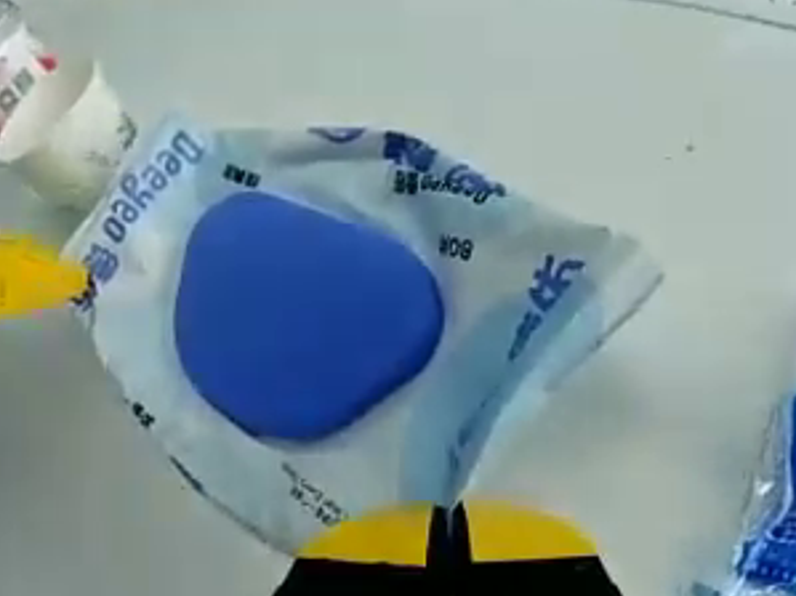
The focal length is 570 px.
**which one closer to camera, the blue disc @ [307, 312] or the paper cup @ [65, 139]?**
Going with the blue disc.

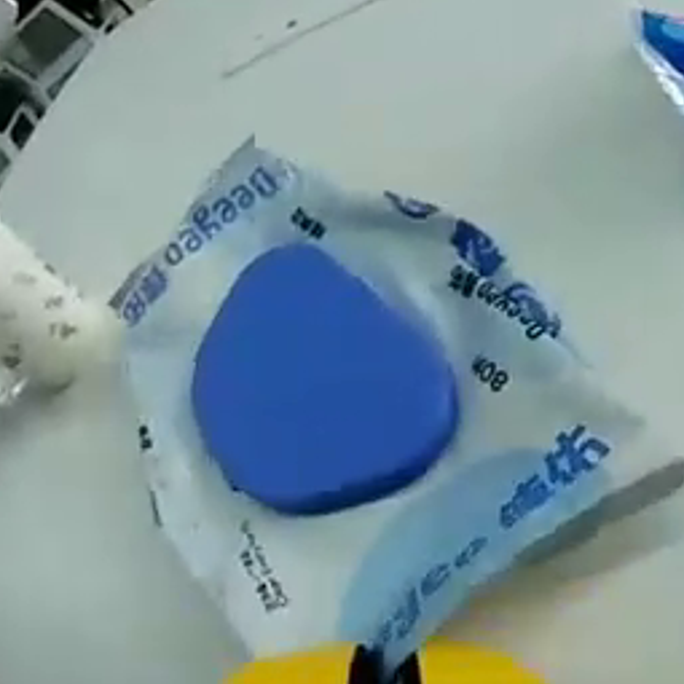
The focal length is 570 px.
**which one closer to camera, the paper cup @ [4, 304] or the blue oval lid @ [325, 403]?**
Going with the blue oval lid.

